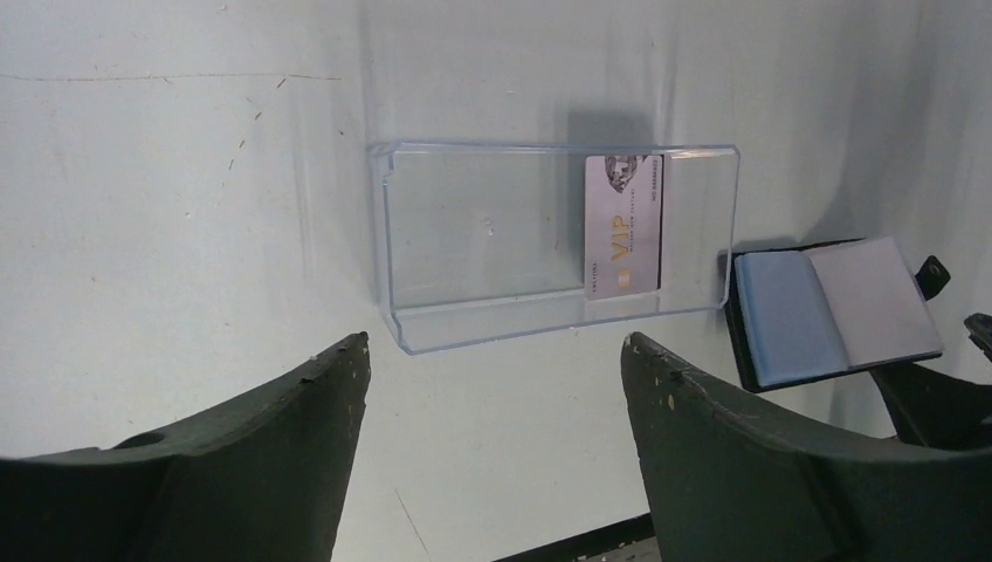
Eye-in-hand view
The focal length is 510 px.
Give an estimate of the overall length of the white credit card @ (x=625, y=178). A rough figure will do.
86 mm.
